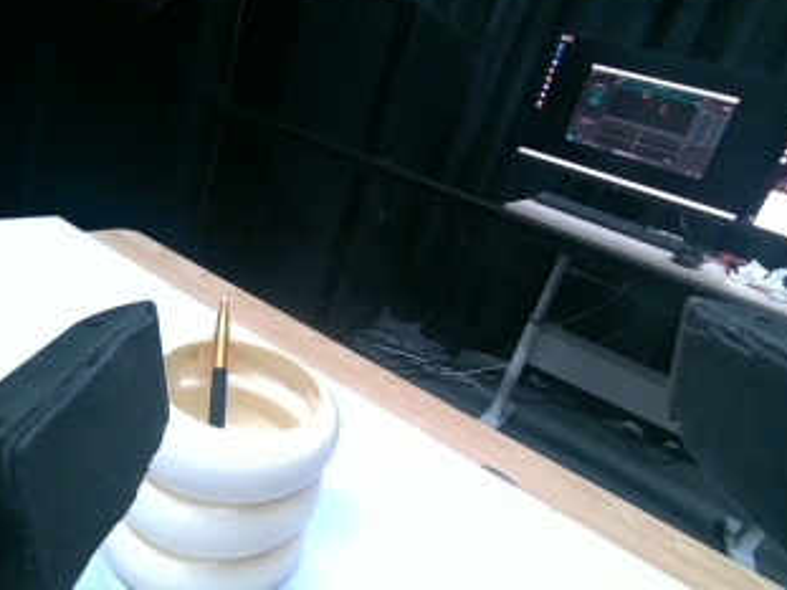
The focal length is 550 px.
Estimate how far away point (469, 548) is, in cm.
34.5
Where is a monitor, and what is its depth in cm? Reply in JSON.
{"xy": [661, 122], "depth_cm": 144.1}
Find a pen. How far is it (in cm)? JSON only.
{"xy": [218, 388], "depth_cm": 27.9}
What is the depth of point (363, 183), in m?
1.591
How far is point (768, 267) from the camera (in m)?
1.411
